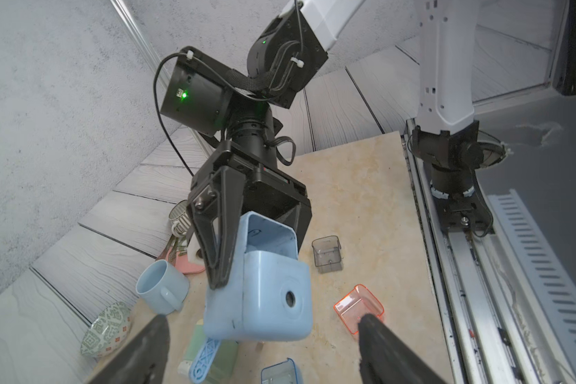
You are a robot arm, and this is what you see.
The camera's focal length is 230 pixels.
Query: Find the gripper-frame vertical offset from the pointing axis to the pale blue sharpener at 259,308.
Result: down by 0.9 in
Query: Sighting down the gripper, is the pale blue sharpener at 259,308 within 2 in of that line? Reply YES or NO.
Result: YES
